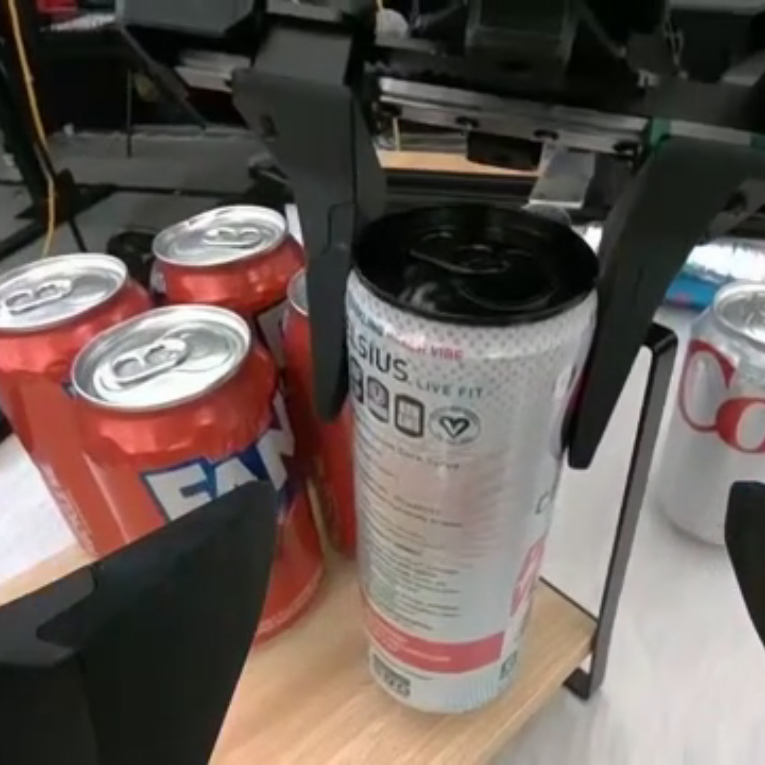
Looking at the picture, what's the actual width of the tall white can located at 460,479 in centimetres? Answer: about 5.0 cm
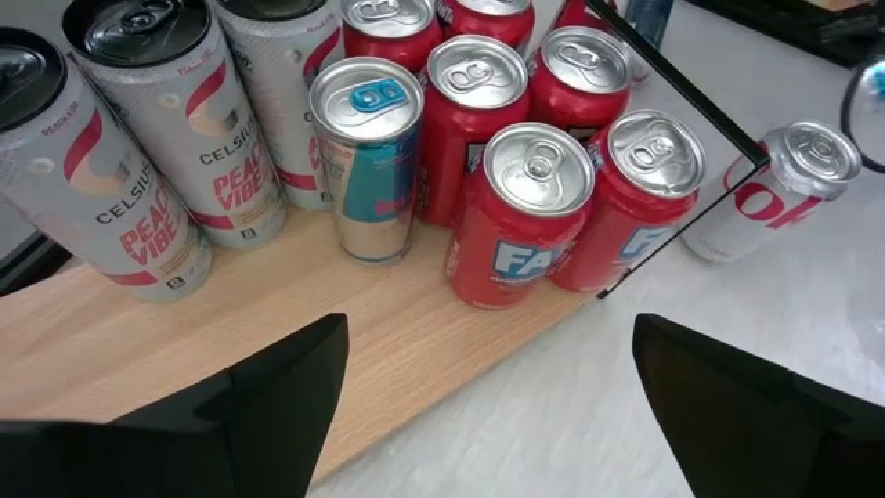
Looking at the picture, what's the actual width of the blue-and-silver can located at 368,158 in centimetres? Answer: about 4.6 cm
